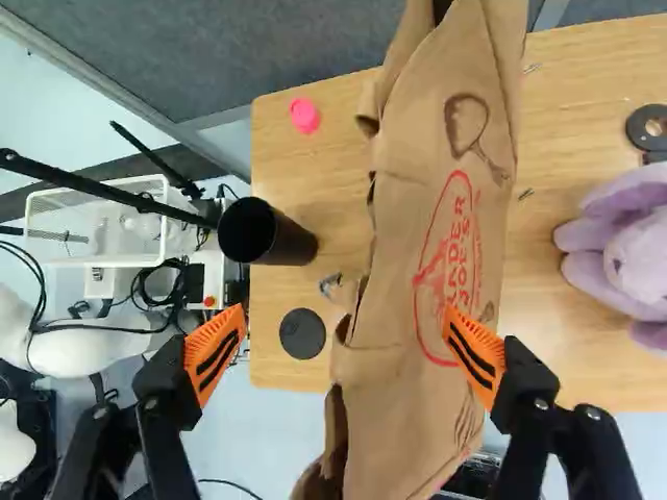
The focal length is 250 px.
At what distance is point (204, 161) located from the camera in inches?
56.79

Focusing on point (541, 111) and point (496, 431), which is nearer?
point (541, 111)

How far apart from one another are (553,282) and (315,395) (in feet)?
3.623

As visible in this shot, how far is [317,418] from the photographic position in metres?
1.160

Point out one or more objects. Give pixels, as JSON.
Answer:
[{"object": "bag", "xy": [443, 251]}]

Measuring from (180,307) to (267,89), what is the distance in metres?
0.677

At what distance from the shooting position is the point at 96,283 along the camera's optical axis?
2.516 ft

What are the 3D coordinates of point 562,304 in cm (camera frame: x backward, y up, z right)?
(-36.2, -6.7, 32.5)

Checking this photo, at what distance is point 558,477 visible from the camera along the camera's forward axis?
898mm

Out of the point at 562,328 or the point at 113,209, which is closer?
the point at 562,328

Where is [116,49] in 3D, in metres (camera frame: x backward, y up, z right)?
(-0.445, 0.393, -0.424)

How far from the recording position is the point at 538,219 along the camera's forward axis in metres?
0.381

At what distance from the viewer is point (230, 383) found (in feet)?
4.248

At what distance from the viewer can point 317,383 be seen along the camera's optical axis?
45.2cm

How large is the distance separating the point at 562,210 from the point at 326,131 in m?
0.423

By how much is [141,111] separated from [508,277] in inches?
33.97

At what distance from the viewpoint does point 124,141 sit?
1.628 metres

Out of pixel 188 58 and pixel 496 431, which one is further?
pixel 496 431
